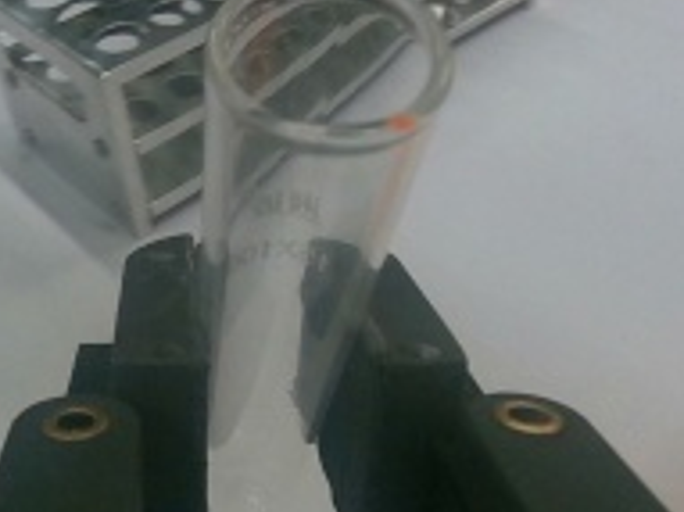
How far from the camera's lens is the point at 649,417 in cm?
24.3

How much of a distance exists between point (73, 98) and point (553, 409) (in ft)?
0.83

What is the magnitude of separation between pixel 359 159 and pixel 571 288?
23.0cm

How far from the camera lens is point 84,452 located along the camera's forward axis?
0.214ft

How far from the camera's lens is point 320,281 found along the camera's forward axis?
7.4 centimetres

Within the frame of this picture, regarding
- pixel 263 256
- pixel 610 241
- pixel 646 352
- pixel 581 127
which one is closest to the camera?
pixel 263 256

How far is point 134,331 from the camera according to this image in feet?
0.26

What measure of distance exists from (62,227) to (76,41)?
0.08 meters

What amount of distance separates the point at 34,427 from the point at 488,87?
1.069 feet

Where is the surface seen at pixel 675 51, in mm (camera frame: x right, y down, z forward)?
(145, -90, 385)

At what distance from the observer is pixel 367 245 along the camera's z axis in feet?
0.24

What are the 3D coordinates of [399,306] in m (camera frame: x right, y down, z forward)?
(0.006, 0.006, 0.089)

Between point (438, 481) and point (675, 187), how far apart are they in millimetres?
265

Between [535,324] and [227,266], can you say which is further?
[535,324]

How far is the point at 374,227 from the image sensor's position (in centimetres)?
7.1

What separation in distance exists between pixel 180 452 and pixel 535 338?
0.20 meters

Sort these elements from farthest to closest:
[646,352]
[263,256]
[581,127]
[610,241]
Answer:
[581,127], [610,241], [646,352], [263,256]

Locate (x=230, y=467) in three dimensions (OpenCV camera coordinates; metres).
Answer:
(-0.014, 0.026, 0.094)

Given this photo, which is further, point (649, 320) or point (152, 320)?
point (649, 320)

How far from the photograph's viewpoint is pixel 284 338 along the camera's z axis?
0.259 feet

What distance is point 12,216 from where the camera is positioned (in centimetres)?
30.7

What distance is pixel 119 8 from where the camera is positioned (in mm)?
278
